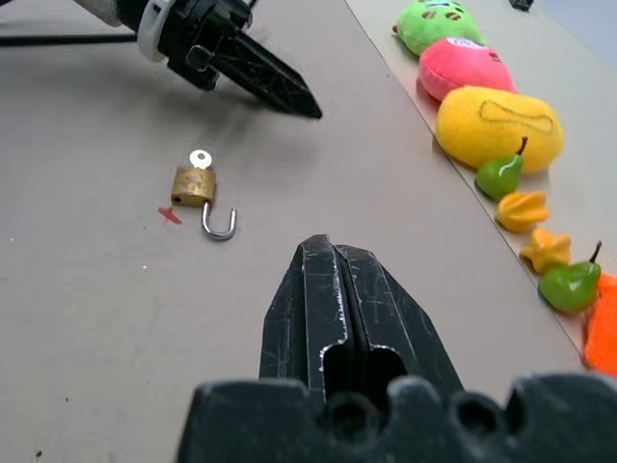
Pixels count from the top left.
Which sits in front relative to the camera, the padlock at <194, 186> or the spot at pixel <372, 120>?
Answer: The padlock at <194, 186>
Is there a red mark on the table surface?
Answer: Yes, there is a small red mark on the table.
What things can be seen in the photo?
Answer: There are black robot grippers, a padlock with a key in it, plush toys, green pear-shaped items, small yellow-orange items and a bright orange item.
What's farther from the viewpoint: the spot at pixel <15, 337> or the spot at pixel <502, 329>?
Answer: The spot at pixel <502, 329>
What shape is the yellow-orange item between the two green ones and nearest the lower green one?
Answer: It is roughly star-shaped, with rounded points.
